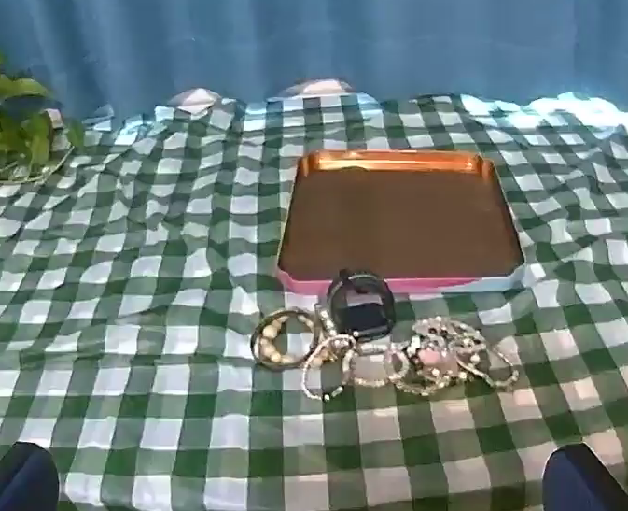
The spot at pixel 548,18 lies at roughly 74 cm from the camera.
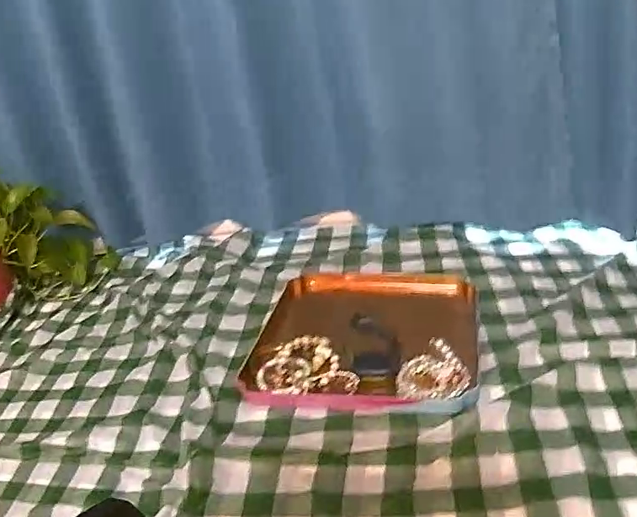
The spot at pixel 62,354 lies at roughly 66 cm from the camera.
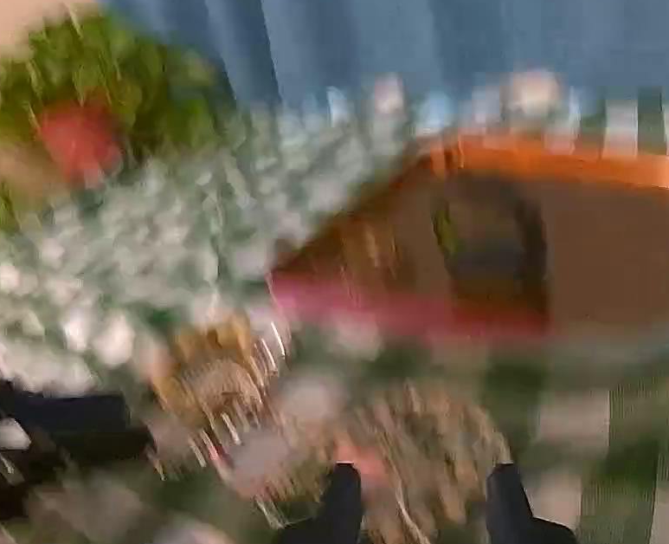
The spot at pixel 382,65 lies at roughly 69 cm from the camera.
